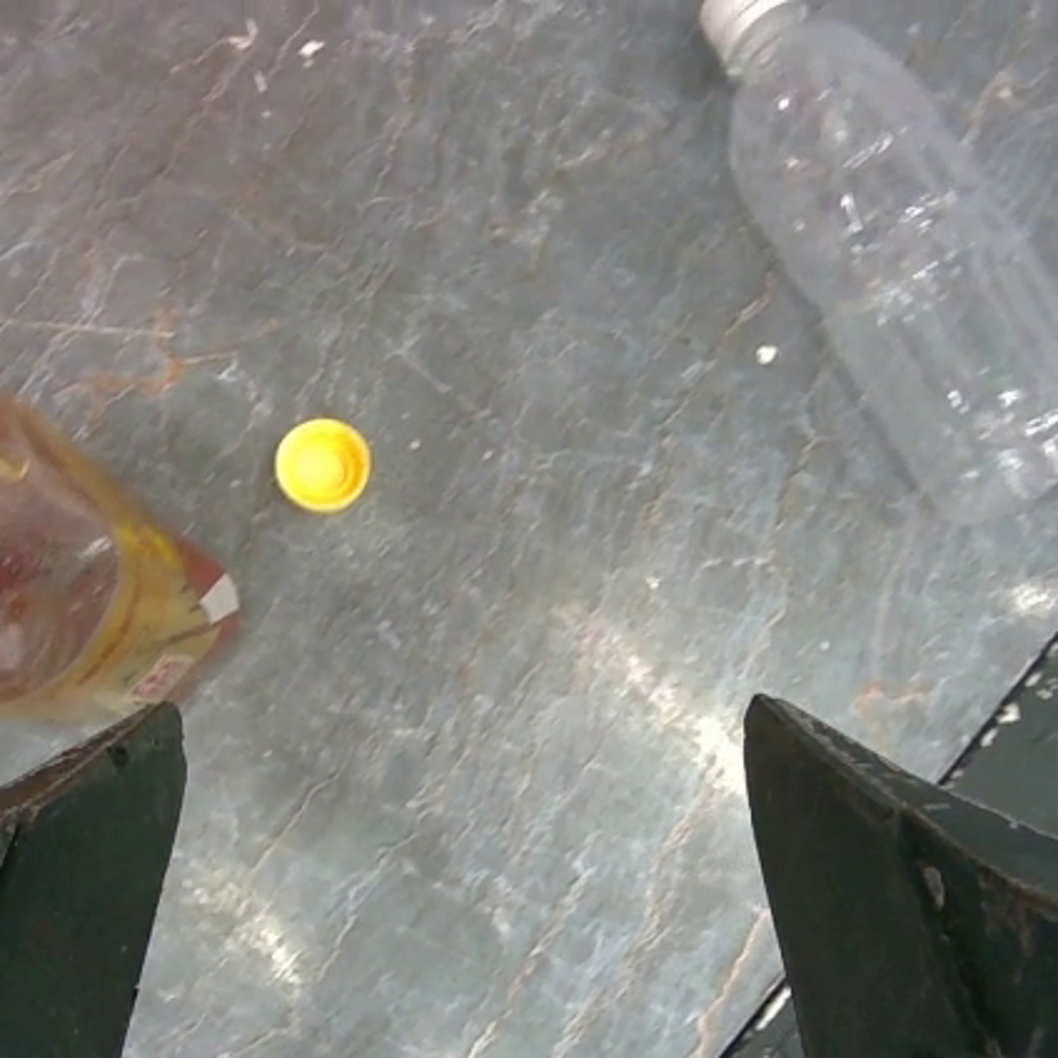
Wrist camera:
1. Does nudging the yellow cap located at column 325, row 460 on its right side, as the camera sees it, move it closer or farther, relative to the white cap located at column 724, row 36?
farther
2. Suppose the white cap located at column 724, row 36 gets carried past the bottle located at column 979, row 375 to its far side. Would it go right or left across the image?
right
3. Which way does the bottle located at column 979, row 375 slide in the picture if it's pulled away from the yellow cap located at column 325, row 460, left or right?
right
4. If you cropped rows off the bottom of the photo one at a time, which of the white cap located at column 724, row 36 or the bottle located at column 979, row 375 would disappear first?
the bottle
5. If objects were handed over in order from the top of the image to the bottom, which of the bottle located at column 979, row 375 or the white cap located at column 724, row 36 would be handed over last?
the bottle
